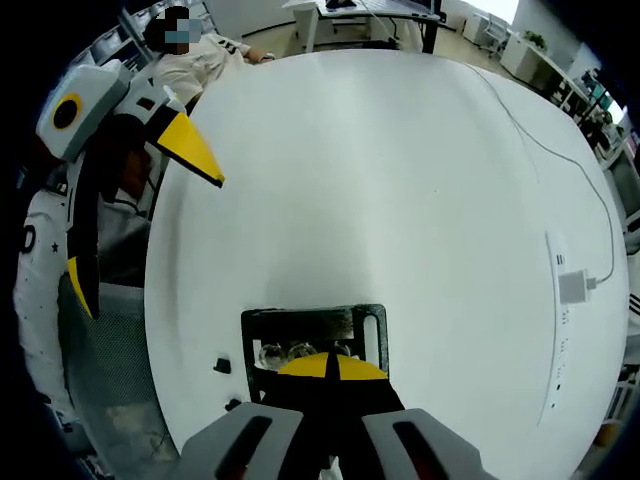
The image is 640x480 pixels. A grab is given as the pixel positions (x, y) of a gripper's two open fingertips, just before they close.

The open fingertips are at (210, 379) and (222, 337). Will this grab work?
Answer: No

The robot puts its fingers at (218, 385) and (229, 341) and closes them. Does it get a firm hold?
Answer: Yes

